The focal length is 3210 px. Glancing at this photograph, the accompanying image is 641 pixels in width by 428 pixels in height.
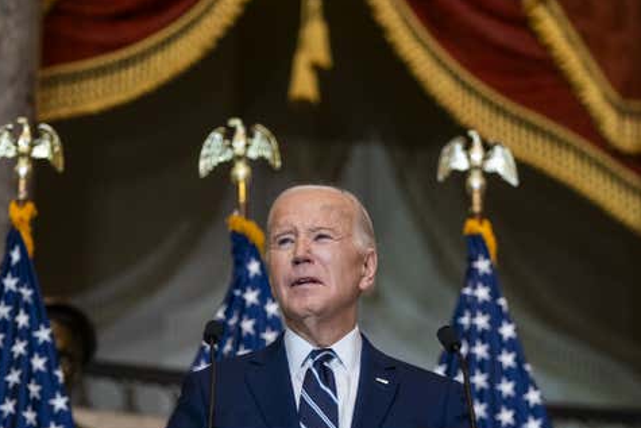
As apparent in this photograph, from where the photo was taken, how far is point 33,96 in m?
11.4

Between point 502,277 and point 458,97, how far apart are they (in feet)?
16.8

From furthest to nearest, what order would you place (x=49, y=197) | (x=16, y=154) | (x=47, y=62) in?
(x=49, y=197) > (x=47, y=62) > (x=16, y=154)

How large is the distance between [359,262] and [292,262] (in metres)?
0.24

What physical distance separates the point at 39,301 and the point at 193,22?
9.00ft

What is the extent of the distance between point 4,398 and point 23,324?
0.33m

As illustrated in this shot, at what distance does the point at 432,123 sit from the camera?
1798 cm

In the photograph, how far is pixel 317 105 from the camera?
17.7 meters

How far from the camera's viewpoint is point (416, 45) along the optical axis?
12.5 m

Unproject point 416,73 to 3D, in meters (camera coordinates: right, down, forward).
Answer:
(0.38, -0.55, 12.58)

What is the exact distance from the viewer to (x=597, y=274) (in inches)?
703

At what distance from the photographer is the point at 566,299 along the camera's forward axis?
17.6 metres

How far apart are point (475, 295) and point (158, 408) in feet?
18.6

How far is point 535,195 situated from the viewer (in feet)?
58.5

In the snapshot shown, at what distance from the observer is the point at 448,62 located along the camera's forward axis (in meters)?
12.5

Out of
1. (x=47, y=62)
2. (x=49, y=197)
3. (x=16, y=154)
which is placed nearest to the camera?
(x=16, y=154)

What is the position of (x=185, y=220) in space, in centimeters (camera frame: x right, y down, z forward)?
(-73, 4, 1727)

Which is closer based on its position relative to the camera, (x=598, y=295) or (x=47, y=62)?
(x=47, y=62)

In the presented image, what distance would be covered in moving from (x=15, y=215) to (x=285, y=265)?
9.60ft

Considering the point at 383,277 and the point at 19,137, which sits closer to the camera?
the point at 19,137

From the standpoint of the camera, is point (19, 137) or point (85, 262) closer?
point (19, 137)

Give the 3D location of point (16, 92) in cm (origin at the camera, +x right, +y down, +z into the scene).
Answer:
(-106, -42, 1121)

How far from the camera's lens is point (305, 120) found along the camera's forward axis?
57.9 ft
